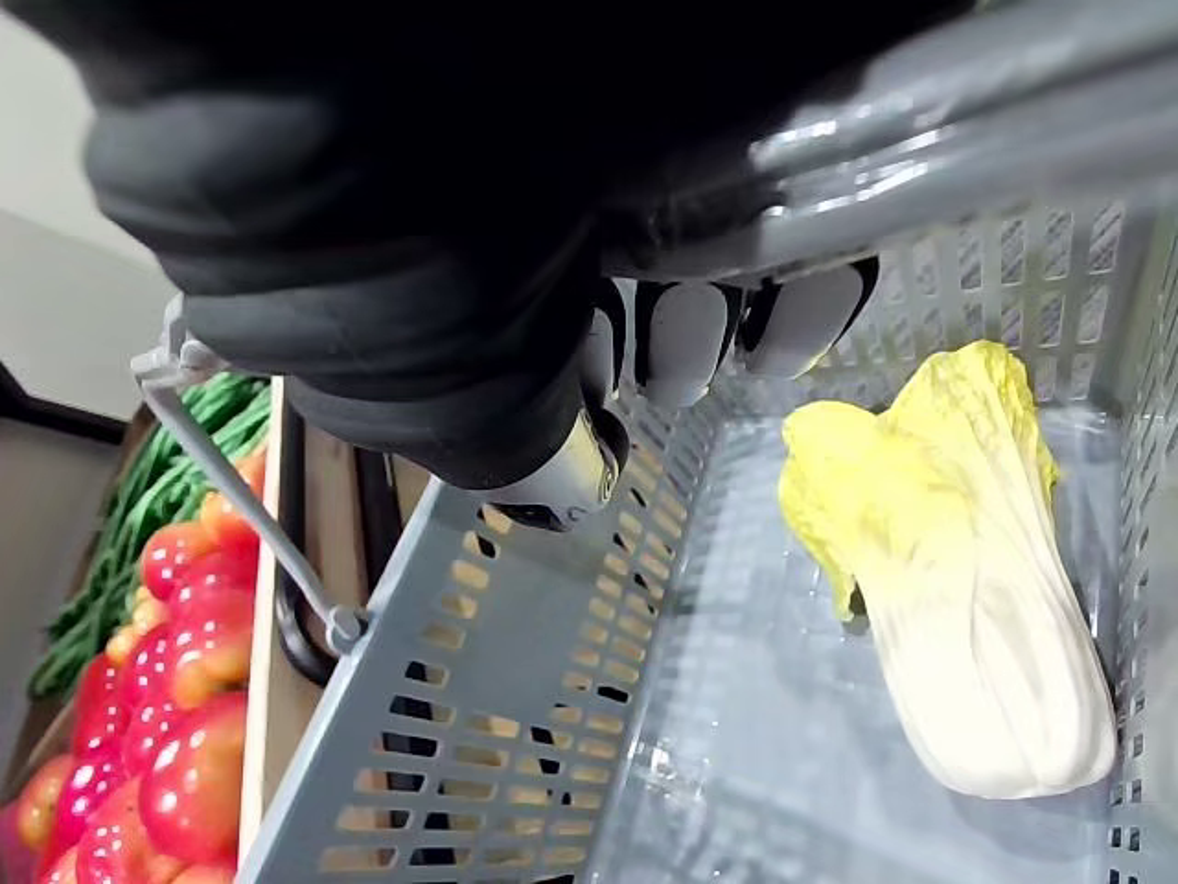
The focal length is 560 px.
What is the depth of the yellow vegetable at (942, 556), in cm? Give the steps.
Physical size ≈ 15.7 cm
Edges: (893, 408), (1022, 796)
Size in the image = √((1022 − 893)² + (796 − 408)²) = 409 px
Distance = focal length × physical size / size in the image = 560 × 15.7 / 409 = 21.5 cm
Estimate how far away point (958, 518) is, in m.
0.222
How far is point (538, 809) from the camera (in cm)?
26.7
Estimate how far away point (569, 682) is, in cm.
28.8
